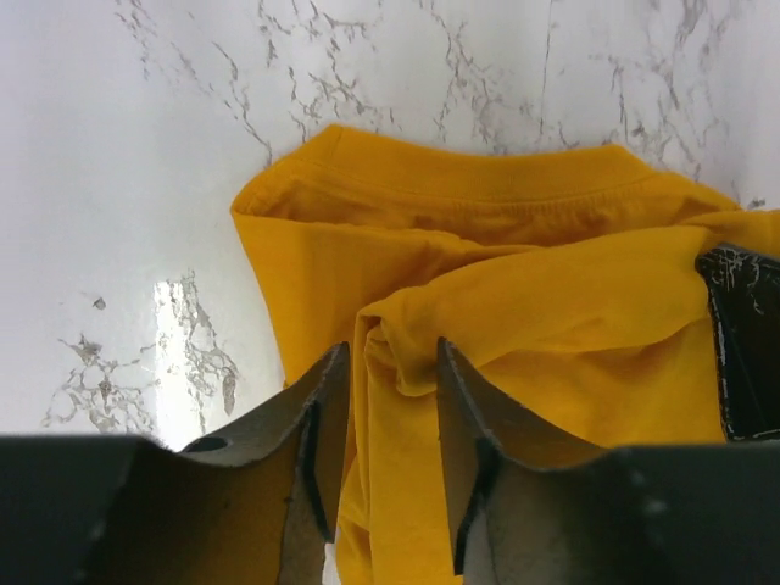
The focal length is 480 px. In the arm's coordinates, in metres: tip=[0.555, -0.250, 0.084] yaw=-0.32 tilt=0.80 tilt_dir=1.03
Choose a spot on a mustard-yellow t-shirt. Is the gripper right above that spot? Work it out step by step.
Mustard-yellow t-shirt: at (549, 262)
Where the gripper would land: (391, 354)
Gap right in the picture: about 0.059 m
Gap up in the picture: about 0.028 m
Picture right, in the arm's axes = (cos(yaw), sin(yaw)) = (cos(-0.32), sin(-0.32)) = (0.949, -0.315)
Picture up, in the arm's axes = (-sin(yaw), cos(yaw)) = (0.315, 0.949)
Move = gap right * picture right + gap up * picture up = 0.059 * (0.949, -0.315) + 0.028 * (0.315, 0.949) = (0.065, 0.008) m
Target = tip + move = (0.555, -0.250) + (0.065, 0.008) = (0.620, -0.242) m
Length of the move = sqrt(0.065^2 + 0.008^2) = 0.065 m
Lined up (within 0.02 m)? 0.065 >= 0.02, so no
